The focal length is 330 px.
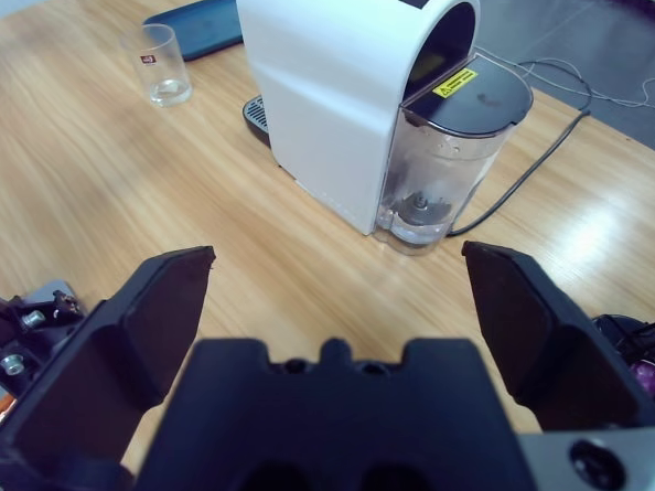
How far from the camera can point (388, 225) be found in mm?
354

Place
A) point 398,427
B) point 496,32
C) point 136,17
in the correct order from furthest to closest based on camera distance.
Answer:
point 496,32, point 136,17, point 398,427

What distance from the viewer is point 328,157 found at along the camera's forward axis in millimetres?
341

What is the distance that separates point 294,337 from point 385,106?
0.218 meters

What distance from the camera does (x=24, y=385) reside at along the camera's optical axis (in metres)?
0.270

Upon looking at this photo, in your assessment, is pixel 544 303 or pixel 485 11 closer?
pixel 544 303

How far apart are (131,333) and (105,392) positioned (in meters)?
0.013

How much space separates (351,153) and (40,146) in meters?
0.453

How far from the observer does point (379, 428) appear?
4.5 centimetres

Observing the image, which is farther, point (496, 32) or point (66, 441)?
point (496, 32)

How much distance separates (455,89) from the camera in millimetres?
253

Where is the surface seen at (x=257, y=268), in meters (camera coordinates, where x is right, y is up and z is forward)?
(-0.077, -0.026, 0.359)

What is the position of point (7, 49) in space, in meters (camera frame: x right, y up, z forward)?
(-0.601, 0.369, 0.615)

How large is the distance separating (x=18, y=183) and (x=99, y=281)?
21.2 centimetres

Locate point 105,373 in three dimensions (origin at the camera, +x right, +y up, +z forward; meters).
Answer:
(-0.049, -0.028, 0.071)

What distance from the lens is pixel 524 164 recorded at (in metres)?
0.448

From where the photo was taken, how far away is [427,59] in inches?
10.83

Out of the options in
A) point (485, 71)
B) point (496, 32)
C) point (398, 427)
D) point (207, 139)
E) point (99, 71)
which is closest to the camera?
point (398, 427)

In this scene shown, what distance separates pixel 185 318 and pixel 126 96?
0.564 meters

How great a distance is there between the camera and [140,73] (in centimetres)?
47.2

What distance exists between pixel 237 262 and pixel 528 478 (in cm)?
34.9

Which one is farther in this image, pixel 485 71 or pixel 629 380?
pixel 485 71

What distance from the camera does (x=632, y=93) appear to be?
1825 mm
